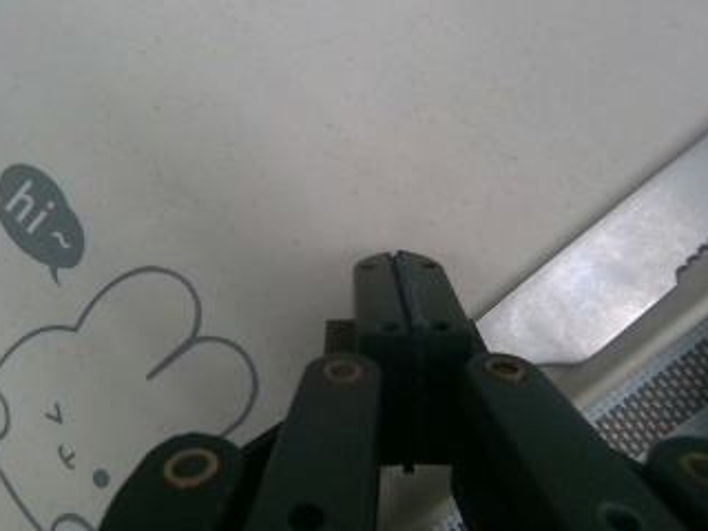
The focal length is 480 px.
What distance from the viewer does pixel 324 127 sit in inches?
4.61

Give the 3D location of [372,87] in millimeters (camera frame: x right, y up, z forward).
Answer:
(4, 43, 116)

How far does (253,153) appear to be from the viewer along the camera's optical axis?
119 millimetres

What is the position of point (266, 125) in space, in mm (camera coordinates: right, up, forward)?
(-22, 35, 118)

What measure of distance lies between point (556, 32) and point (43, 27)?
0.130 meters

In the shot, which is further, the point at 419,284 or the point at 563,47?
the point at 563,47

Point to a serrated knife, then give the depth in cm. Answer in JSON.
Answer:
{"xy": [644, 251], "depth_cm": 10.8}

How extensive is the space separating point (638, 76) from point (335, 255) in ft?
0.264

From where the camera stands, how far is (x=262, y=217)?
0.388 feet

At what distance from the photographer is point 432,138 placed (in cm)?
11.4

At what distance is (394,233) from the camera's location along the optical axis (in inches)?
4.51

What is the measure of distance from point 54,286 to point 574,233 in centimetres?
13.0

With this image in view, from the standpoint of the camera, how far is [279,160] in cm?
11.8

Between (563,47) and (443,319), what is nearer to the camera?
(443,319)

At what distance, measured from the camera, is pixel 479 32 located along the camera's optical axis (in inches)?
4.46

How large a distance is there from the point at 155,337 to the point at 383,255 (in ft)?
0.199

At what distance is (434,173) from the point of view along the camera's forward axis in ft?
0.374
